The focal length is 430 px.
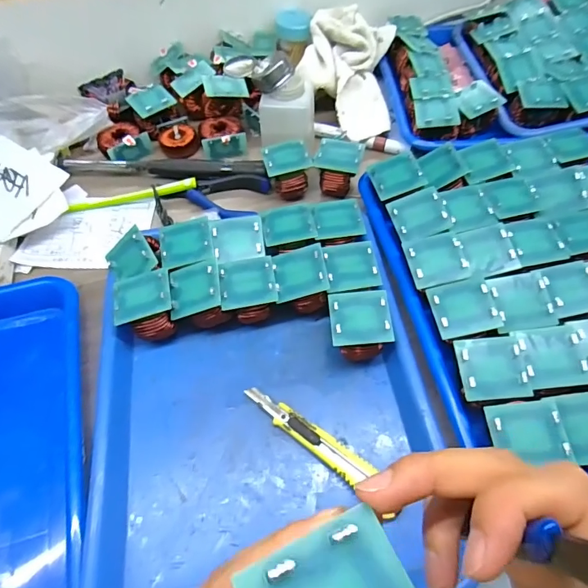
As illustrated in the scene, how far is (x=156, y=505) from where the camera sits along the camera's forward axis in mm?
312

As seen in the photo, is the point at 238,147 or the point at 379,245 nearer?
the point at 379,245

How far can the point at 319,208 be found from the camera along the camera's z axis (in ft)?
1.335

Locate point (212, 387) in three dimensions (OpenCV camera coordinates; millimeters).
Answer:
(-69, 79, 363)

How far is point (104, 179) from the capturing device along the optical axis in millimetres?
503

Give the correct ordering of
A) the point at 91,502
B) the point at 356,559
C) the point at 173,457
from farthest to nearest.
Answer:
1. the point at 173,457
2. the point at 91,502
3. the point at 356,559

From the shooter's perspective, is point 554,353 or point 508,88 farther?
point 508,88

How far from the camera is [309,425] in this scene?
0.331 metres

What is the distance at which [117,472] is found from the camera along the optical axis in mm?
313

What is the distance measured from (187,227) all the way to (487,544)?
341 mm

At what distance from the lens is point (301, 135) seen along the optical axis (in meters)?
0.458

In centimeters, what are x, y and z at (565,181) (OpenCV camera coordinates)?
(25.6, -10.6, 40.7)

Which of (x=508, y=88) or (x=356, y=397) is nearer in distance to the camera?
(x=356, y=397)

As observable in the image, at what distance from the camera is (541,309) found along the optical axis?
0.339 metres

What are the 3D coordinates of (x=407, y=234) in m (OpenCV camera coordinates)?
(0.102, -0.054, 0.391)

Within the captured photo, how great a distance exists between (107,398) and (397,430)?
22.4 centimetres

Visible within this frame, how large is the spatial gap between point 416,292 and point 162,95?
1.251 feet

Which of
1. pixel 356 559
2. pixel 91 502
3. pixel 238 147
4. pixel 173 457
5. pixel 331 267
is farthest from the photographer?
pixel 238 147

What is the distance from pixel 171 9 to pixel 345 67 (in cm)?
22.1

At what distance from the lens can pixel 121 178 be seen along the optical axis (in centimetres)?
50.6

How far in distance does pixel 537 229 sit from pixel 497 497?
0.328 metres

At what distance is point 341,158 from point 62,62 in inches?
14.45

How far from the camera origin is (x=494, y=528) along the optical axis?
0.114m
